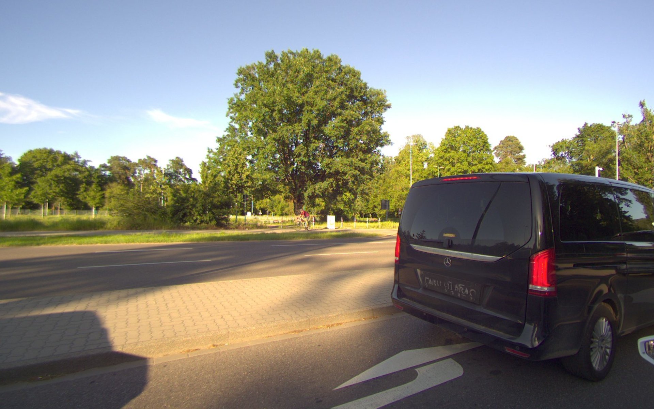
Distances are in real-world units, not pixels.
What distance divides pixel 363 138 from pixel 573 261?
114 ft

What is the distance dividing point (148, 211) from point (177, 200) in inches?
79.1

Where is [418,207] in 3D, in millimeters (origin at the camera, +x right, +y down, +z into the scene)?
(1007, -1, 3789)

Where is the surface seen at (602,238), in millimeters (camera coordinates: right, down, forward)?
(2576, 288, 3171)

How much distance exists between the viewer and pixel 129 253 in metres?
10.2

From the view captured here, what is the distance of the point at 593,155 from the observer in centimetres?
6493

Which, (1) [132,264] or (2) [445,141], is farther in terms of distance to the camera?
(2) [445,141]

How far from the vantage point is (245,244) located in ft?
42.9

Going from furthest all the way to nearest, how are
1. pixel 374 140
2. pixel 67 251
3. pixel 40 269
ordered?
pixel 374 140 → pixel 67 251 → pixel 40 269

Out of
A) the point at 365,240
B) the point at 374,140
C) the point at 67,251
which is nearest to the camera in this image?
the point at 67,251

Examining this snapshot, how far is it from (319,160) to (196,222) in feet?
63.3

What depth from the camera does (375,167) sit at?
38.5 metres

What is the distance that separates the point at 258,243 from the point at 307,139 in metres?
27.5

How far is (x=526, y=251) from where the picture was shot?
2764mm

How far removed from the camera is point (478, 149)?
2824 inches

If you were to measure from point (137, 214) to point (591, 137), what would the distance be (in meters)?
87.4

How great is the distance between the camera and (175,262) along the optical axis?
8.44 m

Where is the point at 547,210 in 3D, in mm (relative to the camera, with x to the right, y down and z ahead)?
(1750, 28, 2686)

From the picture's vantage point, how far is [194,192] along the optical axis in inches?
939

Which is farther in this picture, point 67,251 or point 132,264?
point 67,251

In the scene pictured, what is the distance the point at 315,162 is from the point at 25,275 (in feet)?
115

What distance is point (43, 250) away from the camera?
10.6 m

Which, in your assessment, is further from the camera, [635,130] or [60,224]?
[635,130]
